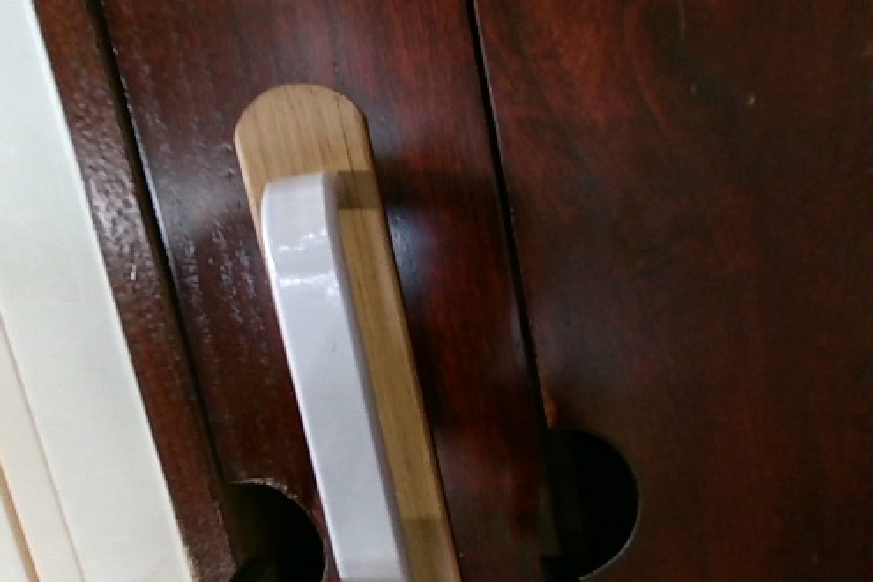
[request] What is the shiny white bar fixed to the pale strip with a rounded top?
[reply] A handle
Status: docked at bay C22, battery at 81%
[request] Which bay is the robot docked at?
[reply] Bay C22
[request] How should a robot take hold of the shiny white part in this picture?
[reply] Close the fingers around its long straight section and pull gently, without twisting.
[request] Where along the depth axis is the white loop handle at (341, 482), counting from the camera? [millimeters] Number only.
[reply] 135
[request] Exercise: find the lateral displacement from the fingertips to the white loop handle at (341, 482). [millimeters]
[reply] left 9
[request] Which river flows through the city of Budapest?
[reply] The Danube
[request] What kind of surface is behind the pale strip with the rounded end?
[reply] It is a glossy, dark reddish-brown wooden surface with grooves between the panels.
